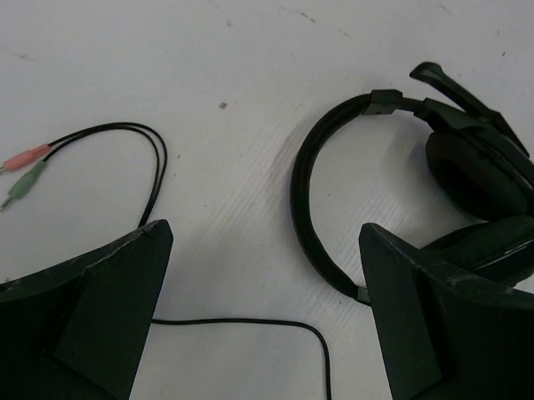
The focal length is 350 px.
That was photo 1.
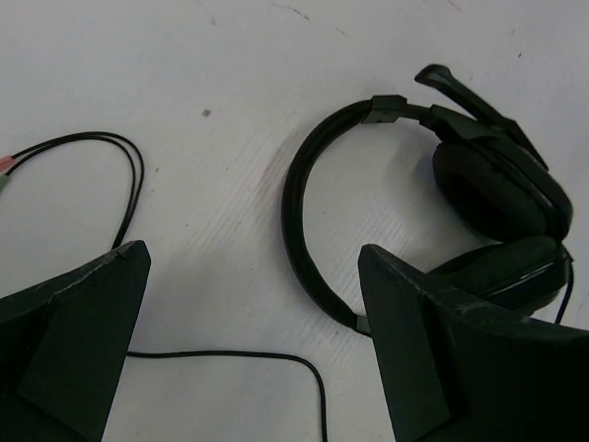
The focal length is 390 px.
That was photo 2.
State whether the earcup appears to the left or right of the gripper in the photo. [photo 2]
Right.
